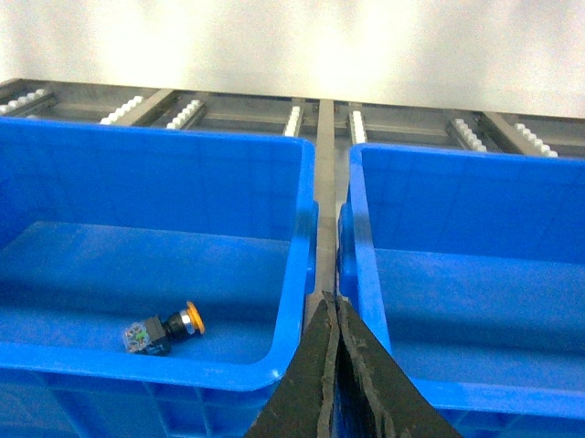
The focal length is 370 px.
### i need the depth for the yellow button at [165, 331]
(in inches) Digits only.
15

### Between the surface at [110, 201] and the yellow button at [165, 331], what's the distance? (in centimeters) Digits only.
24

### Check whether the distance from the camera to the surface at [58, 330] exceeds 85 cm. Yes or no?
no

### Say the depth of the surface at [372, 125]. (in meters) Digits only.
1.06

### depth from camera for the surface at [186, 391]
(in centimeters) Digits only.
21

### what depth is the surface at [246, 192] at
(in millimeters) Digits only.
496

